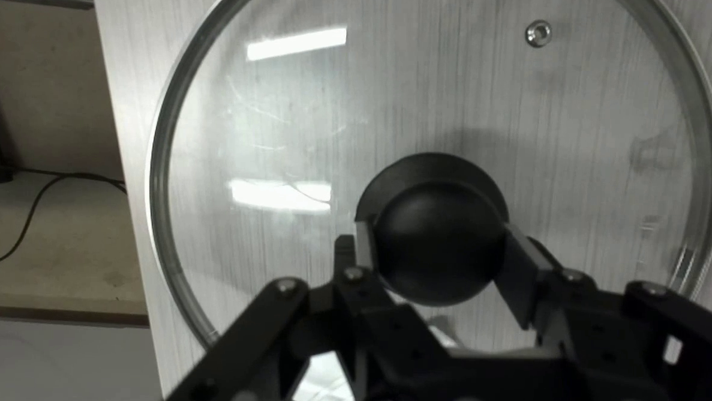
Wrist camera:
Input: Which is closer: the round black knob at 440,239, the point at 462,26?
Output: The round black knob at 440,239
Input: Using depth, how far is the point at 319,311 from the round black knob at 440,239? [millimetres] No need to be exact.
Output: 55 mm
Input: How far back from the lens is the point at 624,201? [millimetres] No need to be exact.
Output: 193 mm
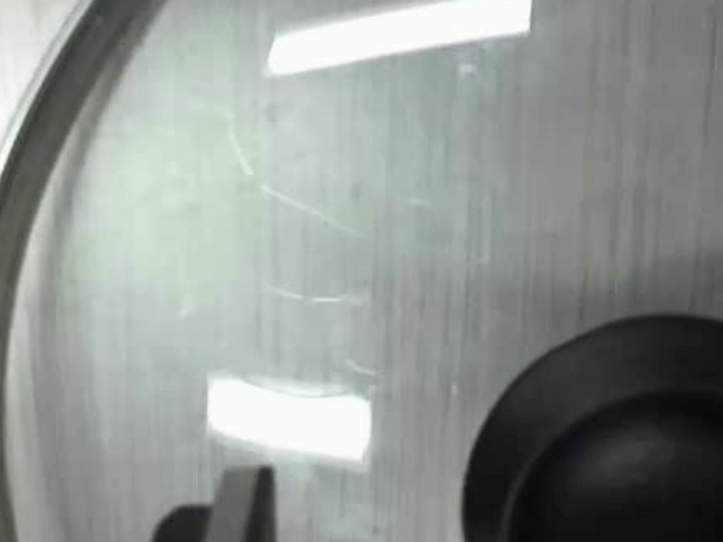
Input: Which is closer: the knob at 679,537, the point at 112,256?
Output: The knob at 679,537
Input: Using depth, how far is the knob at 679,537 from the point at 369,4? [millimetres] No need to be exact.
Output: 103 mm
Input: How far back from the lens is the point at 147,486? [millimetres] No need to be exact.
Output: 228 mm
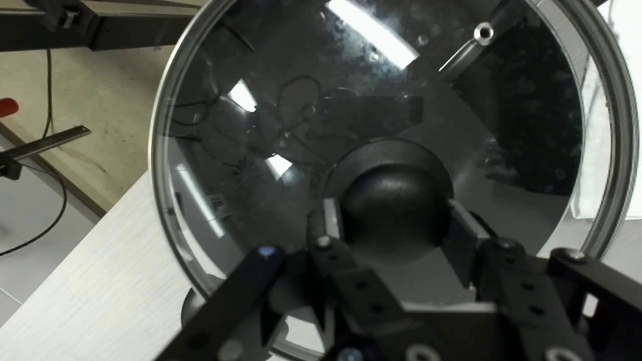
Input: Which is closer: the lid at 386,120, the point at 461,212?
Output: The point at 461,212
Input: Using depth, how far is the lid at 386,120 from the point at 263,84? [millimetres] No need to be exact.
Output: 67 mm
Input: How far back from the lens is the point at 263,84? [millimetres] No need to be exact.
Output: 193 mm
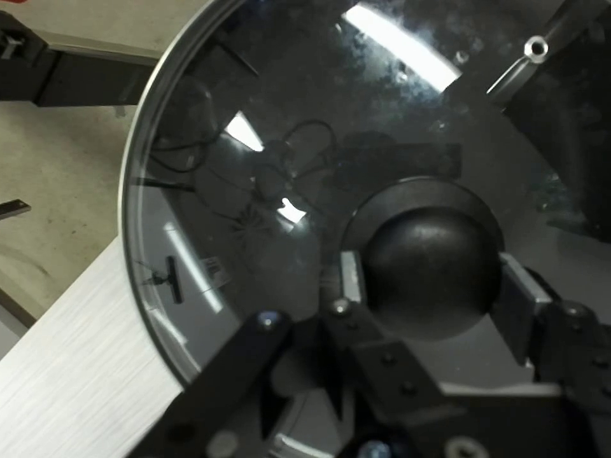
Input: Which is closer: the point at 142,359, the lid at 287,165?
Output: The lid at 287,165
Input: Using depth, how far is the lid at 287,165 from the point at 464,406? [millimetres] No need to be exact.
Output: 137 mm
Input: How far back from the lens is the point at 88,369? [millimetres] No need to be exact.
Output: 365 mm
